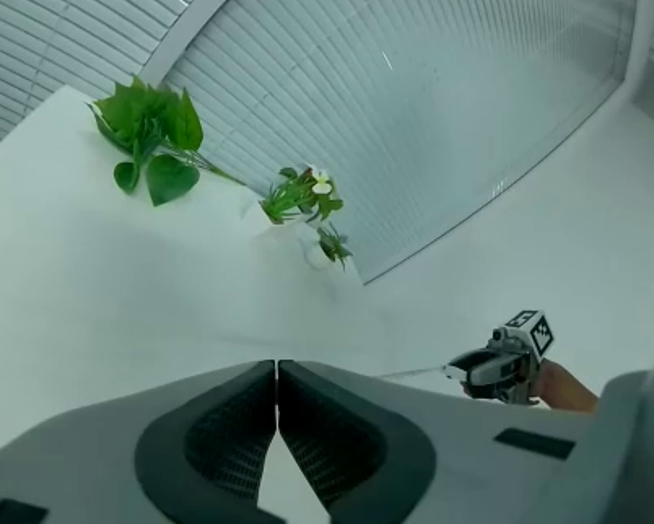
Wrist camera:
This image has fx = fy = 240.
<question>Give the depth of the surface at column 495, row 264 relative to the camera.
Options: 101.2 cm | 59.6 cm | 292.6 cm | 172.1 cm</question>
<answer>101.2 cm</answer>
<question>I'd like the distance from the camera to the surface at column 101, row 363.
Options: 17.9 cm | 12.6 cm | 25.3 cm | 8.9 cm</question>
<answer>12.6 cm</answer>
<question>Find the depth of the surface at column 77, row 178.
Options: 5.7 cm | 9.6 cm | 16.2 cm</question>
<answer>16.2 cm</answer>
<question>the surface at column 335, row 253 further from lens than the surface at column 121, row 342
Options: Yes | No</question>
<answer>Yes</answer>
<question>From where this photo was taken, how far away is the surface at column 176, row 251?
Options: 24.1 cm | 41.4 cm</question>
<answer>24.1 cm</answer>
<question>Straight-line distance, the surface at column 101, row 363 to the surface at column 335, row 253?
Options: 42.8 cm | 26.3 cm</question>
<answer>42.8 cm</answer>
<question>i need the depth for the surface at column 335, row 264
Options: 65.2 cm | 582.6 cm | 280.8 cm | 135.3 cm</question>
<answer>65.2 cm</answer>
